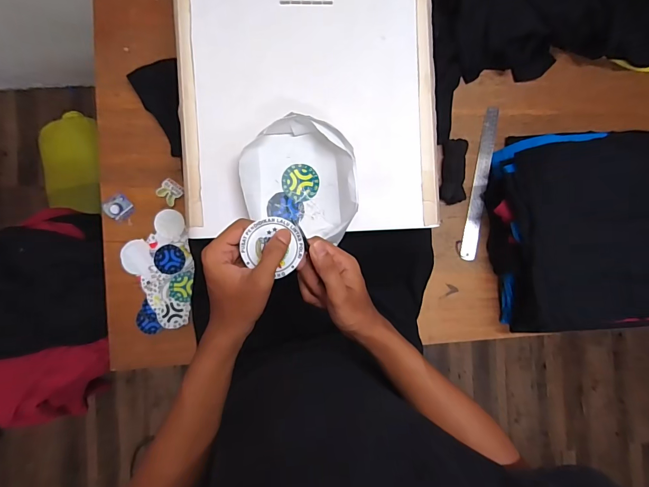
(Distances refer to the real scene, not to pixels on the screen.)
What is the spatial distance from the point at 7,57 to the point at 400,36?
5.288 feet

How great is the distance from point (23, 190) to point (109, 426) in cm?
98.7

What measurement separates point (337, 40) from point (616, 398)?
191.9 centimetres

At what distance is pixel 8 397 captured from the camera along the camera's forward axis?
812mm

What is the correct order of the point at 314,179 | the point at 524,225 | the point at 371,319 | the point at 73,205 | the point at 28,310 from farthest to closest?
the point at 73,205 > the point at 28,310 > the point at 524,225 > the point at 314,179 > the point at 371,319

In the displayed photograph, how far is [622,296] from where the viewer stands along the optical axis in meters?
0.683

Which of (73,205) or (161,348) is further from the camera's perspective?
(73,205)

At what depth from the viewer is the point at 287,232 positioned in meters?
0.375

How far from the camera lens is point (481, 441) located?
0.395 meters

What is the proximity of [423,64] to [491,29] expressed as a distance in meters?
0.231

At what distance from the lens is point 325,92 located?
22.49 inches

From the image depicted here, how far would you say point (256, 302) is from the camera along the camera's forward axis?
1.183 ft

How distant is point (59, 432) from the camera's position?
54.33 inches

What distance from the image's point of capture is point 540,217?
2.042ft

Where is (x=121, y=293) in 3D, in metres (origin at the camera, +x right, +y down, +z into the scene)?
(-0.385, 0.095, 0.686)

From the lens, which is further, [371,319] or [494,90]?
[494,90]

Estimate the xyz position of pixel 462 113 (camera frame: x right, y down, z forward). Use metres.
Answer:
(0.290, -0.271, 0.749)

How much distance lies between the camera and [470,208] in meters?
0.745

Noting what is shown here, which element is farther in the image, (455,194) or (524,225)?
(455,194)

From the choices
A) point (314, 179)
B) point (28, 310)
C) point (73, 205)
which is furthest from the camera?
point (73, 205)

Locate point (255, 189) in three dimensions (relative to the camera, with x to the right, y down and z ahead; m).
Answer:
(-0.104, -0.081, 0.548)

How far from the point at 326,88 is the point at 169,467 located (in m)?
0.539

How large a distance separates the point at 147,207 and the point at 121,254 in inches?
4.00
